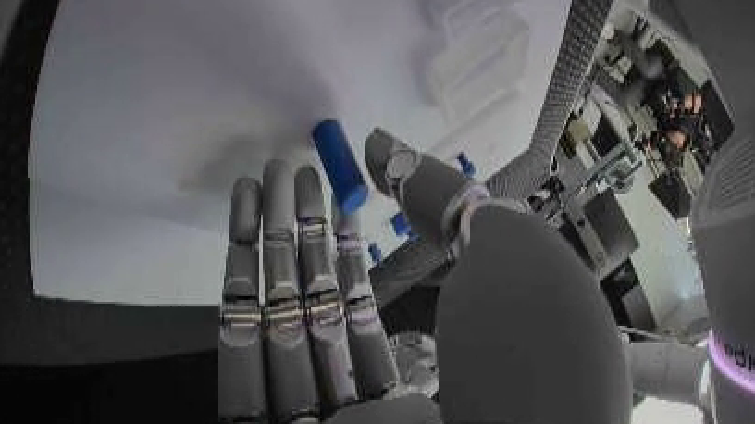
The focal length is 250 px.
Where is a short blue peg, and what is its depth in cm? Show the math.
Location: (339, 162)
Edges: (324, 120), (356, 209)
Size in the image = sqrt((356 - 324)**2 + (209 - 120)**2) = 95 px
Real size ~ 4.3 cm
Depth = focal length * real size / size in the image = 250 * 4.3 / 95 = 11.3 cm
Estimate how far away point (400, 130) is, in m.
0.169
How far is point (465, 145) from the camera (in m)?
0.222
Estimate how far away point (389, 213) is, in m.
0.265
